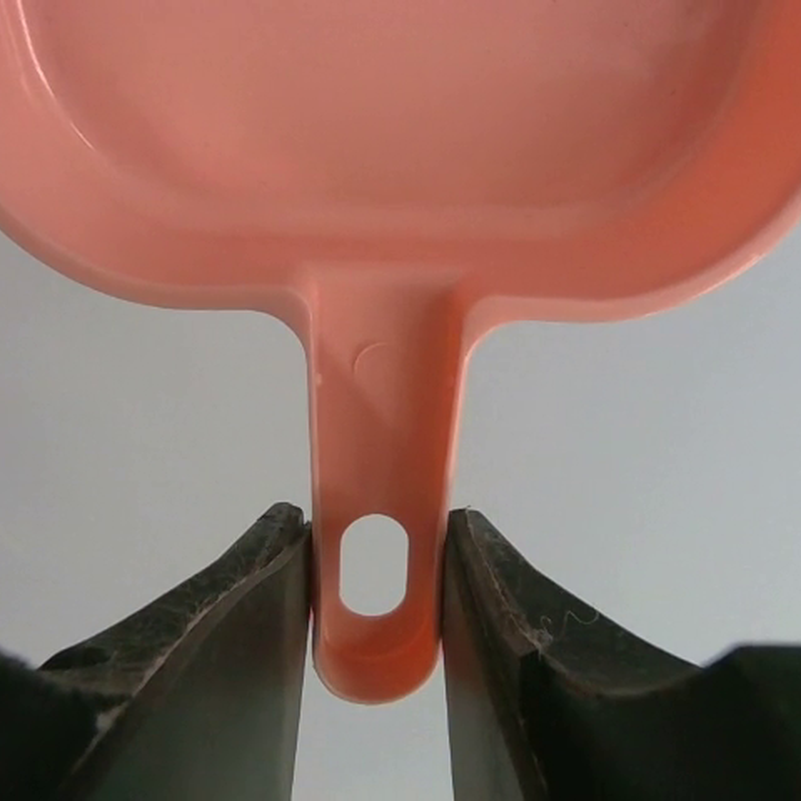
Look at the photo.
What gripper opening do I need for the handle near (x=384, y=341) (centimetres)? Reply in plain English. To fit around the handle near (x=384, y=341), the fingers should spread 2.4 centimetres.
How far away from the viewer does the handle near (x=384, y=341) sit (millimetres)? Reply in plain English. The distance from the camera to the handle near (x=384, y=341) is 122 millimetres.
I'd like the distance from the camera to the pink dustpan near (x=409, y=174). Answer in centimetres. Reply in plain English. Along the camera's viewing axis, the pink dustpan near (x=409, y=174) is 13.1 centimetres out.
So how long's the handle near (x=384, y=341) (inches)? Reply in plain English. The longest side of the handle near (x=384, y=341) is approximately 3.1 inches.
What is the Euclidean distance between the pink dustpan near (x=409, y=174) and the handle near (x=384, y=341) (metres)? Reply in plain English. In the real scene, the pink dustpan near (x=409, y=174) and the handle near (x=384, y=341) are separated by 0.033 metres, point to point.
